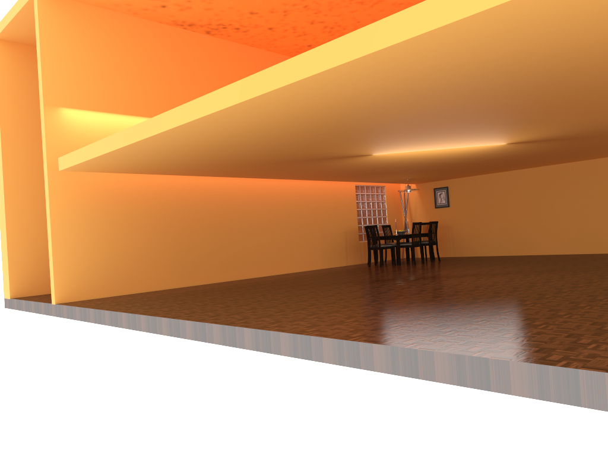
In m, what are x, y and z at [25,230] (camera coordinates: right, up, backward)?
(-4.57, -0.03, -8.64)

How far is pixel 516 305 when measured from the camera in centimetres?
424

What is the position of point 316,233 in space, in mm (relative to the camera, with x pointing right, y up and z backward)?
(254, -112, -10496)

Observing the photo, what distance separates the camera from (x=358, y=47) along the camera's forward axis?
10.3 ft

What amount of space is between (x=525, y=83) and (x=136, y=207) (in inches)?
226

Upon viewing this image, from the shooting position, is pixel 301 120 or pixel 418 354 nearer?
pixel 418 354

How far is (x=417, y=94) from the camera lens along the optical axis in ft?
13.4

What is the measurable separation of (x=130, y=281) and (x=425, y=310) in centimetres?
492

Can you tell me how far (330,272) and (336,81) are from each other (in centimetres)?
615

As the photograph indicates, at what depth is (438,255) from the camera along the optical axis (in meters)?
10.6

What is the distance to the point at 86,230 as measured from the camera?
7.33m

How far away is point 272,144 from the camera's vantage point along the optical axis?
5.85 metres

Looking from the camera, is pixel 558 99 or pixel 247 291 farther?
pixel 247 291

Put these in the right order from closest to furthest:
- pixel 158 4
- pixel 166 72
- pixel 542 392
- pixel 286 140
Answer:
pixel 542 392, pixel 286 140, pixel 158 4, pixel 166 72

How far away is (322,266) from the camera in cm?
1056

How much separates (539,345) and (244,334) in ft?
6.97

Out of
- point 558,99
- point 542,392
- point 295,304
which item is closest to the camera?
point 542,392

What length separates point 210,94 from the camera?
4.26 meters

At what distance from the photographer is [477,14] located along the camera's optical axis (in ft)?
8.62

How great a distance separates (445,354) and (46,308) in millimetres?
6172

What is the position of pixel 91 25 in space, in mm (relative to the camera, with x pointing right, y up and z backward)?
(-3048, 2895, -7540)

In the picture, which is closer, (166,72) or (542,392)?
(542,392)

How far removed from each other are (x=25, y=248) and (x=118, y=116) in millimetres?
2836
